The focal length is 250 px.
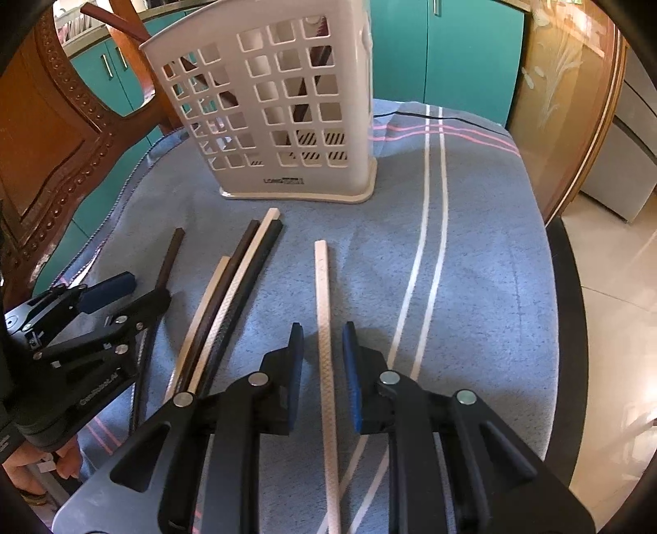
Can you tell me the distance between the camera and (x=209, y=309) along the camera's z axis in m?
0.141

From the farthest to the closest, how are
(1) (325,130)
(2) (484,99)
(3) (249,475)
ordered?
(2) (484,99) > (1) (325,130) > (3) (249,475)

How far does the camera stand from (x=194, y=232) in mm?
184

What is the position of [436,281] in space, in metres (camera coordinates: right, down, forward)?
(0.062, 0.007, 0.131)

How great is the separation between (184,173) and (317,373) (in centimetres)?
23.5

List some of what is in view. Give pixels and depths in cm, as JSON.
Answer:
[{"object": "worktop", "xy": [485, 267], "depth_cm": 12.6}, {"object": "white stick", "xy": [324, 328], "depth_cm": 12.6}]

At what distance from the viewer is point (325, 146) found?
14.3 centimetres

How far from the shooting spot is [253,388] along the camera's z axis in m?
0.071

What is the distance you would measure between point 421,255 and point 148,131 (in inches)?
12.49

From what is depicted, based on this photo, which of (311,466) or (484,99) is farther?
(484,99)

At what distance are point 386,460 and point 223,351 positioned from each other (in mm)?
102

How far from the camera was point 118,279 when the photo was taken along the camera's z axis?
5.75 inches

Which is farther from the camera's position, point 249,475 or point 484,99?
point 484,99

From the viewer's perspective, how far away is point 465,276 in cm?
12.7

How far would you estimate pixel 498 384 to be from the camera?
92 mm

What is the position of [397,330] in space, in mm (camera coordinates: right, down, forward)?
(37, 32, 122)

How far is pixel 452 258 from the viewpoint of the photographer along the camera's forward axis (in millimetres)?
134
